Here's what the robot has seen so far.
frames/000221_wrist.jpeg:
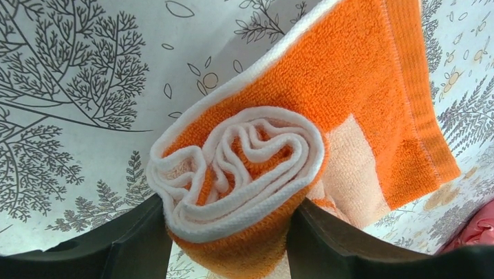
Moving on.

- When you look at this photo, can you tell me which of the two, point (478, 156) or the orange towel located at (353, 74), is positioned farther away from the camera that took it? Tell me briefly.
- Farther: point (478, 156)
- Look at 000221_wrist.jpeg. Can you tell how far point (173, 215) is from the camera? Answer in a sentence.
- It's 4.4 inches away.
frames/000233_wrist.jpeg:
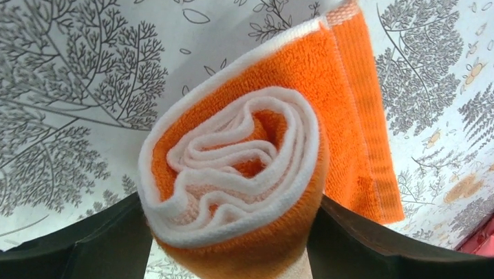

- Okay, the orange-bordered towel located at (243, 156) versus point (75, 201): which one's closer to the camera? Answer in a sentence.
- I'd say the orange-bordered towel located at (243, 156).
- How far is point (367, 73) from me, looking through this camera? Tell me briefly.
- Depth: 6.0 inches.
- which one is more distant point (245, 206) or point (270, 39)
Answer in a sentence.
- Point (270, 39) is further away.
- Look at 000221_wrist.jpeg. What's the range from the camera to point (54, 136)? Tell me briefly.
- Somewhere near 4.3 inches.
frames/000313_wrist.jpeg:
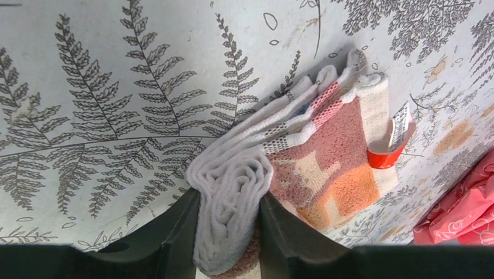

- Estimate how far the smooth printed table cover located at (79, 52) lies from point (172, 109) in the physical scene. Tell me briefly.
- Roughly 1.5 inches.
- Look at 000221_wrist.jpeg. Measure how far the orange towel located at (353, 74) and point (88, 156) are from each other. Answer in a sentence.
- That's roughly 4.9 inches.
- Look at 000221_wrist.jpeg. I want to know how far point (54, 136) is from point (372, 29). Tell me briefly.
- Straight line: 5.7 inches.
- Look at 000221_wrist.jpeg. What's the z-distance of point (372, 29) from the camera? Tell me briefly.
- Estimated at 5.5 inches.
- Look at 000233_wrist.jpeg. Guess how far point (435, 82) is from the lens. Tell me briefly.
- Looks like 8.4 inches.
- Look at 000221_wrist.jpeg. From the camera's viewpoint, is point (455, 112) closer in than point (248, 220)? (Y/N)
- N
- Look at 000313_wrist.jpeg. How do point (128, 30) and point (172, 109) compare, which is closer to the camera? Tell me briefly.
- Point (128, 30), by the look of it.
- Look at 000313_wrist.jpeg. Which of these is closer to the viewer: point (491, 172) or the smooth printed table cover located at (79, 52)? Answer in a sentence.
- The smooth printed table cover located at (79, 52) is closer to the camera.
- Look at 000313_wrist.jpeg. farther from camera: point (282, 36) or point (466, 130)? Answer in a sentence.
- Point (466, 130) is more distant.
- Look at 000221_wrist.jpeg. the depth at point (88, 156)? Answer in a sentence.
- It's 4.8 inches away.
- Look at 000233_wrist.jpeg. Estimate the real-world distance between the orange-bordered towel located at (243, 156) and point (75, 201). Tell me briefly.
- 3.5 inches
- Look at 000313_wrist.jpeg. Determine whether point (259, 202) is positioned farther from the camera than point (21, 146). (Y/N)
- Y
